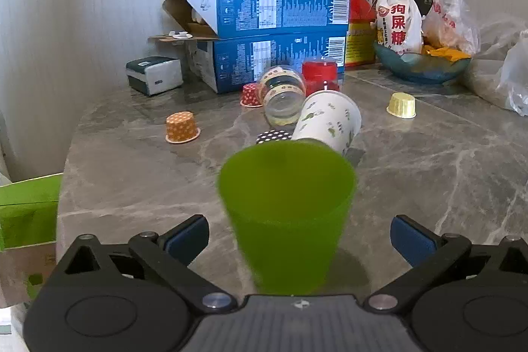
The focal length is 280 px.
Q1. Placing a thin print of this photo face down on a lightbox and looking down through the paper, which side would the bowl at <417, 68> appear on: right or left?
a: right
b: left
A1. b

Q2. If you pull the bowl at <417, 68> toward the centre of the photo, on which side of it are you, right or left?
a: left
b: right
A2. a

